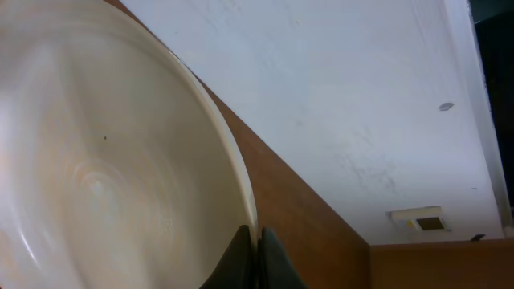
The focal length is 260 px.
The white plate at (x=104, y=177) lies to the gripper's left.
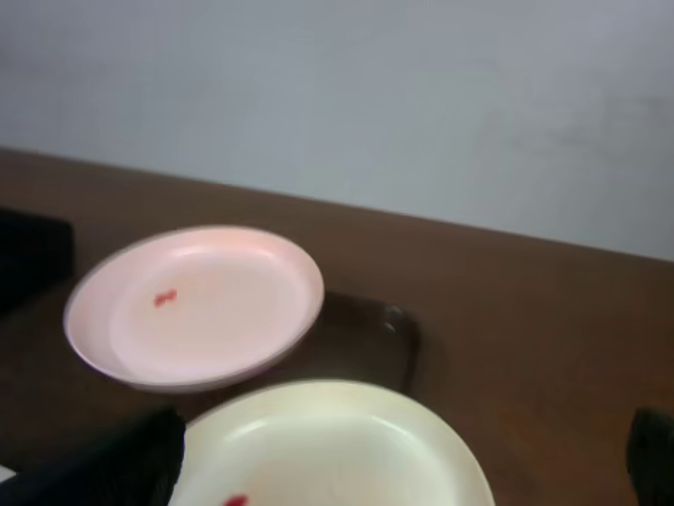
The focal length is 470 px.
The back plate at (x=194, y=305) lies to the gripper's left.
